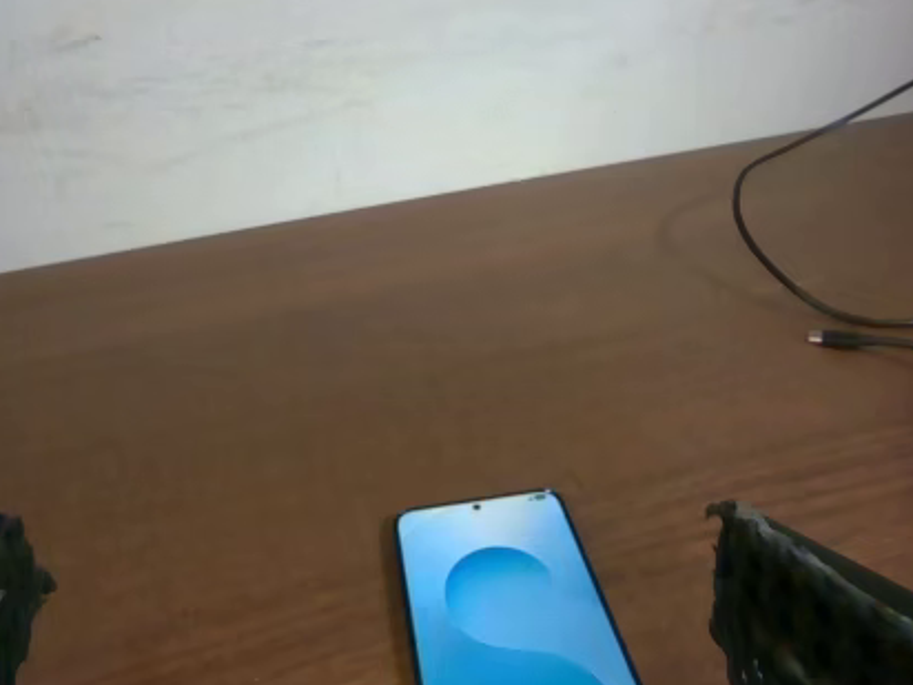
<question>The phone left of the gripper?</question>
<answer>no</answer>
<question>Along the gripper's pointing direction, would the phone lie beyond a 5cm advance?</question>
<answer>yes</answer>
